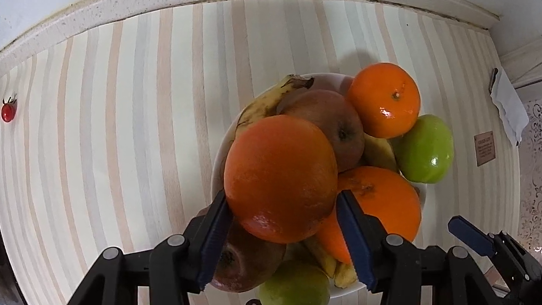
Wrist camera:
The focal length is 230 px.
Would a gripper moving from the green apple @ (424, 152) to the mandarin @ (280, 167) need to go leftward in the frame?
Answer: yes
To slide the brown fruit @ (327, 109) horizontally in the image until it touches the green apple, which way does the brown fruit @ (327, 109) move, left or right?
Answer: right
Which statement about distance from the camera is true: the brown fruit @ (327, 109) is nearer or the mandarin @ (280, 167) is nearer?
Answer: the mandarin is nearer
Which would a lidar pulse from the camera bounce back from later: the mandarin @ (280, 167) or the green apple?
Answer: the green apple
